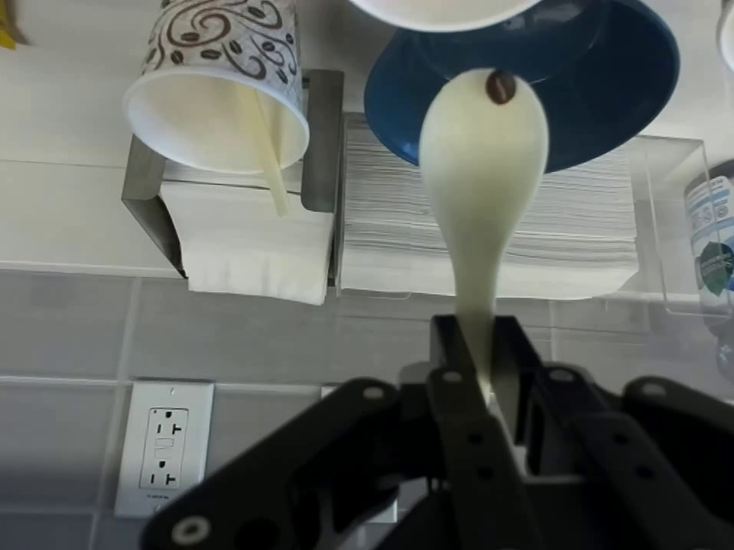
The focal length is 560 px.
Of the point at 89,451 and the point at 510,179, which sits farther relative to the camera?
the point at 89,451

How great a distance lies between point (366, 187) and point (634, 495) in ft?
1.205

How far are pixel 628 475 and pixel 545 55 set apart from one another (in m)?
0.347

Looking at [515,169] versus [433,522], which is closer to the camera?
[433,522]

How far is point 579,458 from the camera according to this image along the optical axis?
0.321 ft

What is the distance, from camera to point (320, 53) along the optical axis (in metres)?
0.386

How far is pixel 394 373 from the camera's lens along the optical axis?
0.524 m

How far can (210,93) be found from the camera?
12.00 inches

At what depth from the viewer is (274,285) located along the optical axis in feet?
1.590

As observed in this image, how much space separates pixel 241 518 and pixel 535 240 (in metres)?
0.393

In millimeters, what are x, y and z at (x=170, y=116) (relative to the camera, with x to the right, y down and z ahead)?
(-101, -82, 291)

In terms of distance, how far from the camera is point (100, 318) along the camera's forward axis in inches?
19.70

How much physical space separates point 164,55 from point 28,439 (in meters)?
0.374

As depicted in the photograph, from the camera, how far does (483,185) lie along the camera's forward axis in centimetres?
16.9

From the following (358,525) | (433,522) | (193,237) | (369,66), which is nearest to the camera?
(433,522)

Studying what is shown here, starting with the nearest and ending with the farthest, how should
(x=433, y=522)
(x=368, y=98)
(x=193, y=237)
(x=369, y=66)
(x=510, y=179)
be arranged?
(x=433, y=522) → (x=510, y=179) → (x=368, y=98) → (x=369, y=66) → (x=193, y=237)

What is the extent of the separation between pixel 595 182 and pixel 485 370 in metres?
0.351

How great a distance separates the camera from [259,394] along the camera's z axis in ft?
1.641

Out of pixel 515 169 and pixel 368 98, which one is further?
pixel 368 98

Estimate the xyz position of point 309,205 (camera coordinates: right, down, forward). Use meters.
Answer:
(-0.037, -0.045, 0.364)

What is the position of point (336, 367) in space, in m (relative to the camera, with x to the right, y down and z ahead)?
(-0.028, 0.085, 0.516)

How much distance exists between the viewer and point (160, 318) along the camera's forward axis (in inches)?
19.96

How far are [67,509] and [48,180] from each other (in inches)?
11.40
